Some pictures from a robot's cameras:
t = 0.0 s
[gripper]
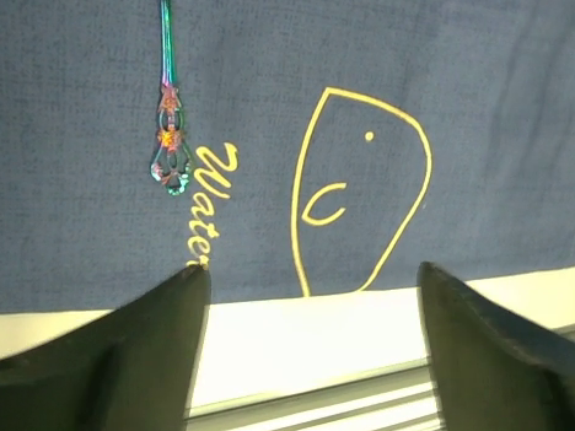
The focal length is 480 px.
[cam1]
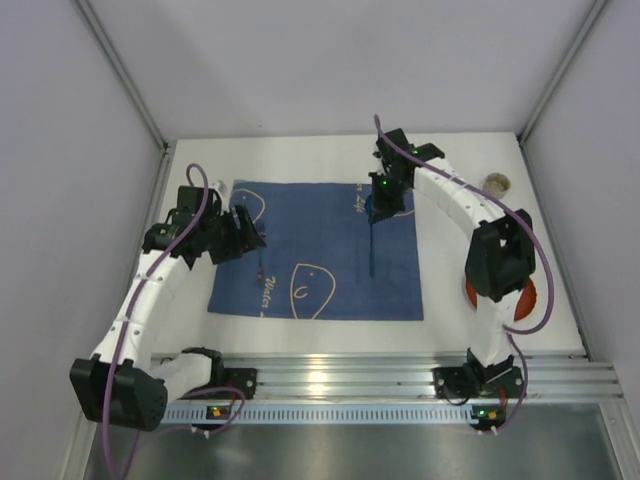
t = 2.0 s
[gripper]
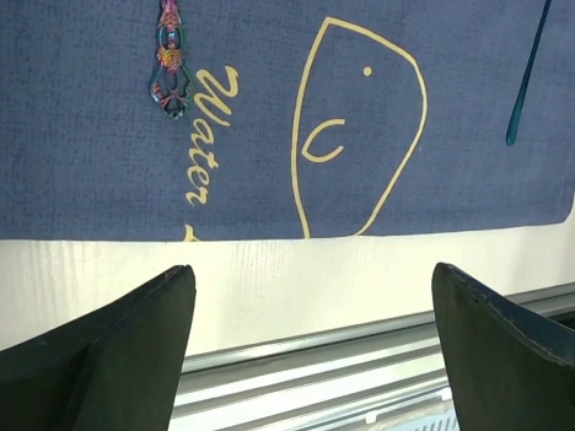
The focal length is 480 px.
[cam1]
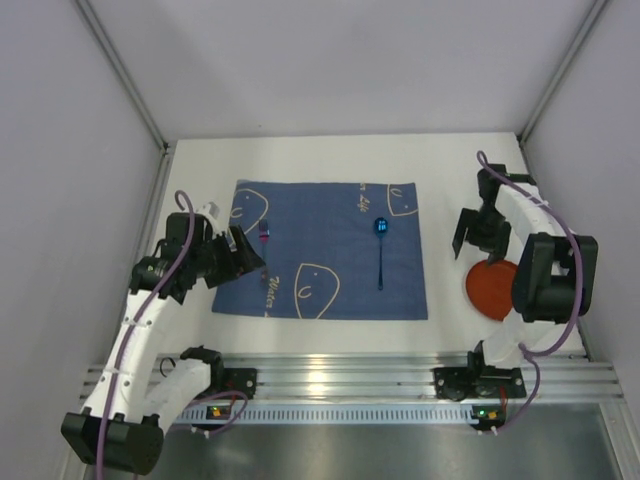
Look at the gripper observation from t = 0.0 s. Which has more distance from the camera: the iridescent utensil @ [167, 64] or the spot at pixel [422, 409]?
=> the spot at pixel [422, 409]
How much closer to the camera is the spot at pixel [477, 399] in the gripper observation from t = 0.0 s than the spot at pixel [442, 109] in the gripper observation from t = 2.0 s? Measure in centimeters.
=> 27.8 cm
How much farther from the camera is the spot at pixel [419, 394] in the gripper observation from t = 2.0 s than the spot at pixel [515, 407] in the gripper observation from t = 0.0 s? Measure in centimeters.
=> 39.2 cm
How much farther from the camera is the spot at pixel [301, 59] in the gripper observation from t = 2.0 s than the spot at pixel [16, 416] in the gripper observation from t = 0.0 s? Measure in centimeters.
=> 25.1 cm
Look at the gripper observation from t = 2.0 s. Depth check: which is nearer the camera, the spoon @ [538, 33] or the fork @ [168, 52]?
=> the fork
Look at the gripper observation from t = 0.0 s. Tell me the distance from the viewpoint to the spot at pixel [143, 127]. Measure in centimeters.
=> 27.4 cm
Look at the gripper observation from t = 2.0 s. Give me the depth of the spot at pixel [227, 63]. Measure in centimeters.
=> 28.6 cm
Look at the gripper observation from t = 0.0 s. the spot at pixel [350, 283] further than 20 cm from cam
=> yep
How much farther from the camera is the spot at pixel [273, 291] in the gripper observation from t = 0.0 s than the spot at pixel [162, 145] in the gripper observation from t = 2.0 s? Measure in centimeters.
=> 5.8 cm
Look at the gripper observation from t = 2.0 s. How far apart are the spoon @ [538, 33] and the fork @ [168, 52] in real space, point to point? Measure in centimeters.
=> 31.1 cm
